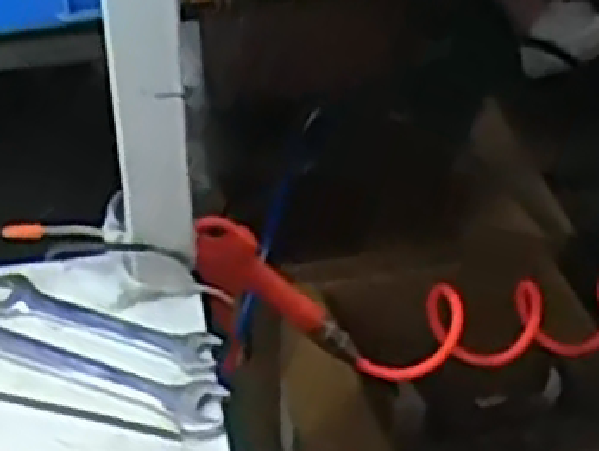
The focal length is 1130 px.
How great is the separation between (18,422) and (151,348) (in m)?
0.091

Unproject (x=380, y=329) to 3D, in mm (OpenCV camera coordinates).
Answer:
(86, 111, 1229)

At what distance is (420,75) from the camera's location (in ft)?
4.820

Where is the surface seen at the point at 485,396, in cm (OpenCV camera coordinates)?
(20.8, 19.2, 128.9)

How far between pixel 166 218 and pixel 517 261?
0.619m

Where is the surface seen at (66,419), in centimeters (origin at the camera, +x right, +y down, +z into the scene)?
(-13.4, 11.1, 64.7)

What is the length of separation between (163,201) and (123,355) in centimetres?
9.6

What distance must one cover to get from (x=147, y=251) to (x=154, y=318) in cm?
4.2

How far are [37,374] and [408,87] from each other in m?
0.917

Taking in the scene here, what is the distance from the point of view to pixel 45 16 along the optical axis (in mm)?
698

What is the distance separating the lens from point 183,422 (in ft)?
2.108

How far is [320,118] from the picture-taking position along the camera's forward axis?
1385mm

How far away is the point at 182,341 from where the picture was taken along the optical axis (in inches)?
27.06

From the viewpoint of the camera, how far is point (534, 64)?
62.23 inches

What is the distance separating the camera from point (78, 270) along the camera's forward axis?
0.726 meters

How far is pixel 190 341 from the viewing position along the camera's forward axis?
2.252 ft

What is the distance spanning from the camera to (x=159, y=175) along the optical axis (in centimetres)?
67.0
